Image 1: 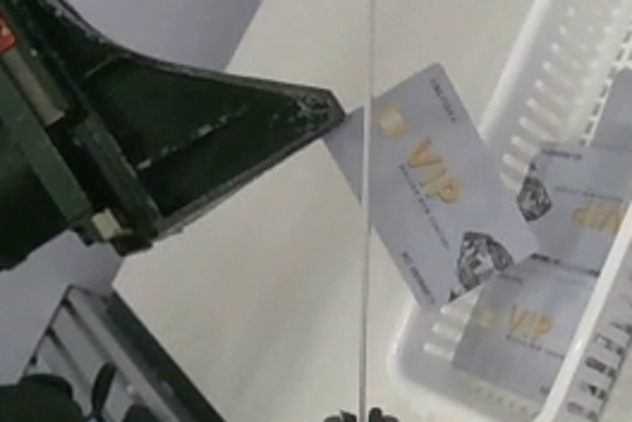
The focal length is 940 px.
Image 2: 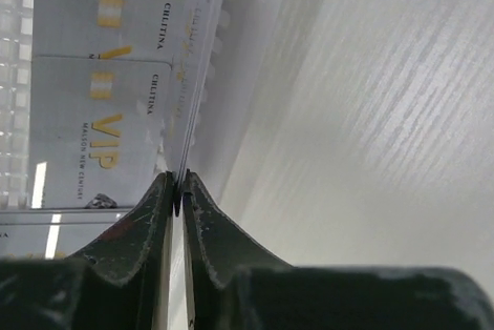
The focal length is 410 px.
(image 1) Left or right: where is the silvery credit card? right
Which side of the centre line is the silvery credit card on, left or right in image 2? left
